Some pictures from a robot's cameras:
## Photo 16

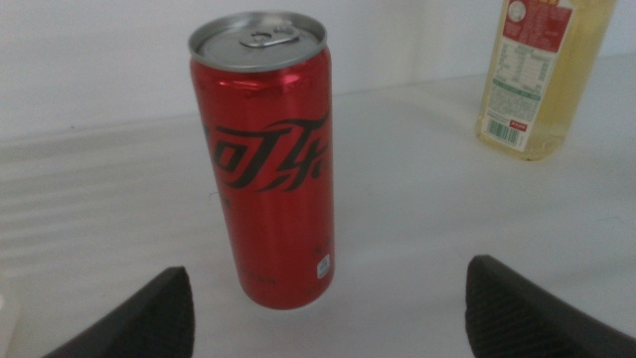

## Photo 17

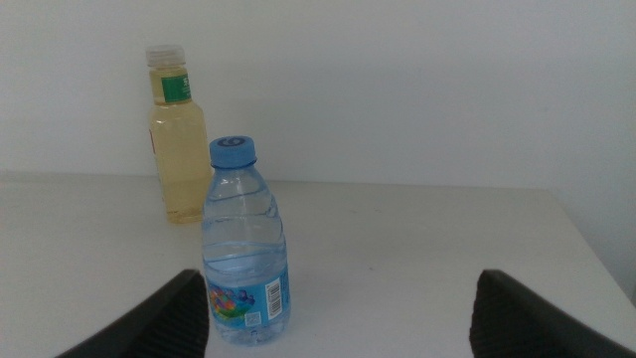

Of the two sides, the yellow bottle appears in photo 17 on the left.
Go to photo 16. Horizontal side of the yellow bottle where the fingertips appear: left
